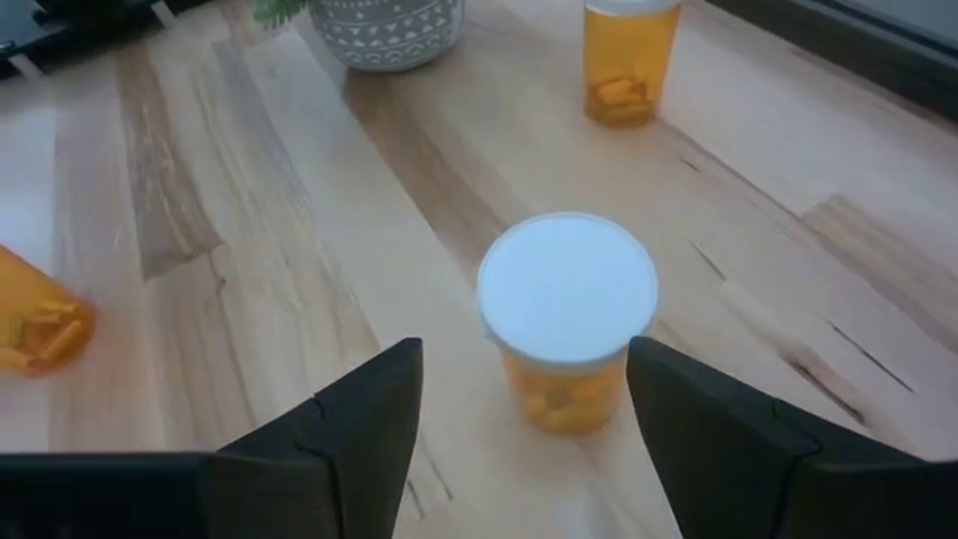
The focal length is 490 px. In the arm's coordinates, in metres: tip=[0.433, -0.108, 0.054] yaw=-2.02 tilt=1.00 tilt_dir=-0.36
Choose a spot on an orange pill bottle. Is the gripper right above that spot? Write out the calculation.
Orange pill bottle: at (630, 24)
Spot straight below the gripper: (528, 360)
Offset right in the image ≈ 0.051 m
Offset up in the image ≈ 0.155 m
Image right, in the arm's axes = (cos(yaw), sin(yaw)) = (cos(-2.02), sin(-2.02)) = (-0.434, -0.901)
Image up, in the arm's axes = (-sin(yaw), cos(yaw)) = (0.901, -0.434)
Move = offset right × image right + offset up × image up = 0.051 × (-0.434, -0.901) + 0.155 × (0.901, -0.434) = (0.118, -0.113) m
Target = tip + move = (0.433, -0.108) + (0.118, -0.113) = (0.551, -0.221) m
Length of the move = √(0.118² + (-0.113)²) = 0.163 m
Lined up (within 0.02 m)? 0.163 ≥ 0.02, so no
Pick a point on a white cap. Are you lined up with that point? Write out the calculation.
White cap: at (566, 289)
Spot straight below the gripper: (528, 360)
Offset right in the image ≈ 0.011 m
Offset up in the image ≈ 0.017 m
Image right, in the arm's axes = (cos(yaw), sin(yaw)) = (cos(-2.02), sin(-2.02)) = (-0.434, -0.901)
Image up, in the arm's axes = (-sin(yaw), cos(yaw)) = (0.901, -0.434)
Move = offset right × image right + offset up × image up = 0.011 × (-0.434, -0.901) + 0.017 × (0.901, -0.434) = (0.011, -0.017) m
Target = tip + move = (0.433, -0.108) + (0.011, -0.017) = (0.444, -0.125) m
Length of the move = √(0.011² + (-0.017)²) = 0.02025 m
Lined up (within 0.02 m)? 0.02025 ≥ 0.02, so no
